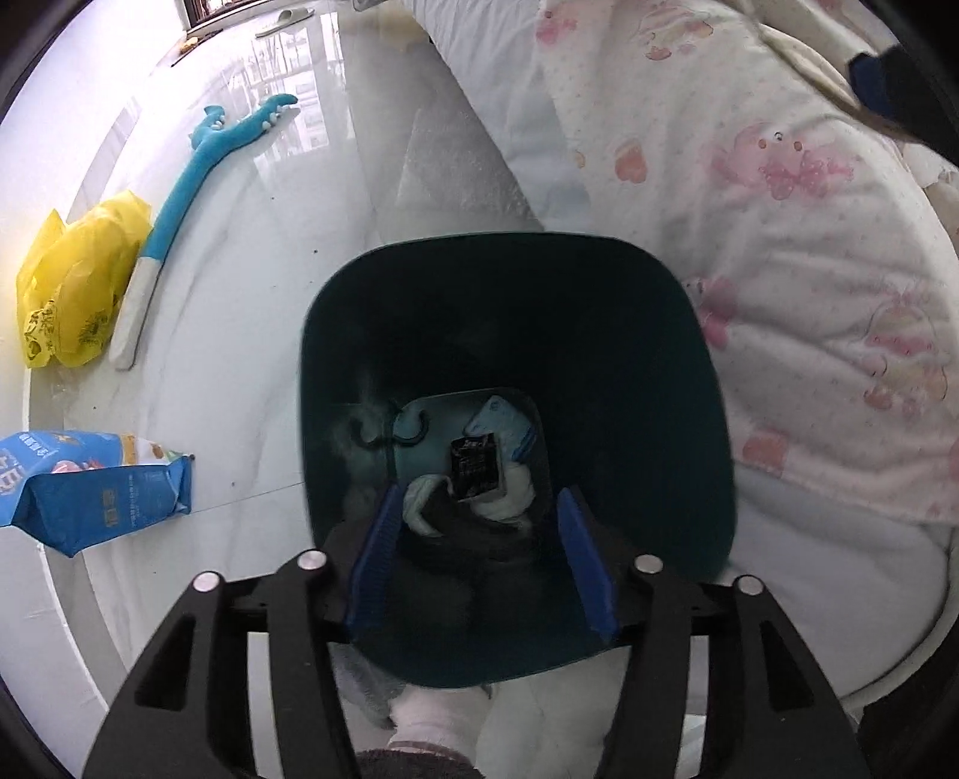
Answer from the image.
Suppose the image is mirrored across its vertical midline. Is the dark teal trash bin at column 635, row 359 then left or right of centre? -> Left.
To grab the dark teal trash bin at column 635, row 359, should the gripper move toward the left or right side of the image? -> Right.
